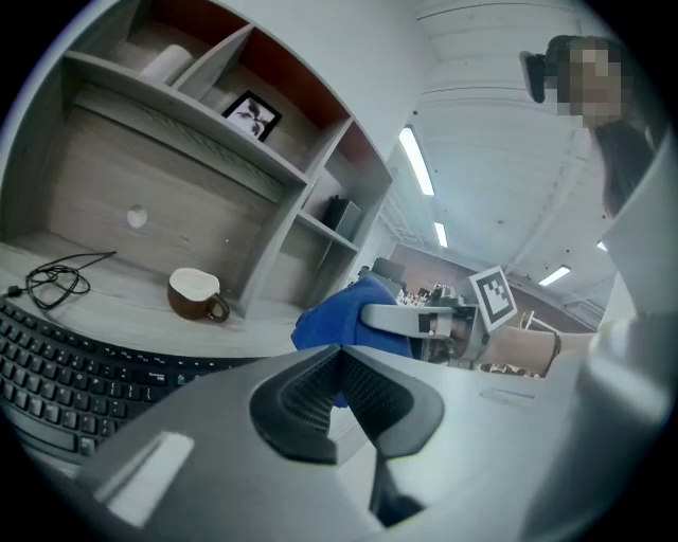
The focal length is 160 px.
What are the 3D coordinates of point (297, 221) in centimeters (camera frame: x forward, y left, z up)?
(47.7, 12.8, 14.7)

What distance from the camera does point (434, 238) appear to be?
4393 millimetres

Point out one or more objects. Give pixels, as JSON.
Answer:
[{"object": "keyboard", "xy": [64, 364]}]

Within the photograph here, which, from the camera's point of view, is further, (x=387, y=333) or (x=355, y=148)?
(x=355, y=148)

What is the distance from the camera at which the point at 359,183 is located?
1.833 feet

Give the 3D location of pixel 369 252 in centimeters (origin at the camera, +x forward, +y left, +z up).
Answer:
(516.6, -101.7, 53.9)

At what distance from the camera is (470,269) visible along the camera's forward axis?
4.122 meters

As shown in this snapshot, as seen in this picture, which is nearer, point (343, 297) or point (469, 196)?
point (343, 297)

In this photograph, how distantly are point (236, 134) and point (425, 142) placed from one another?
101.12 inches

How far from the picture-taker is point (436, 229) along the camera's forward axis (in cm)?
327.3

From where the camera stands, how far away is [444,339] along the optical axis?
15.7 centimetres

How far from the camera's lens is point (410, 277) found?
5231mm

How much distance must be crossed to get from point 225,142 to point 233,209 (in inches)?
6.21

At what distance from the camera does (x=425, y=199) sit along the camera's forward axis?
299.1 centimetres

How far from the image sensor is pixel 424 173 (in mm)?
1775

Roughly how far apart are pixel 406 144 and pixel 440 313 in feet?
6.912

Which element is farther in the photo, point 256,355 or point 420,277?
point 420,277

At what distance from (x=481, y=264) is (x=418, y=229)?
2.286 m
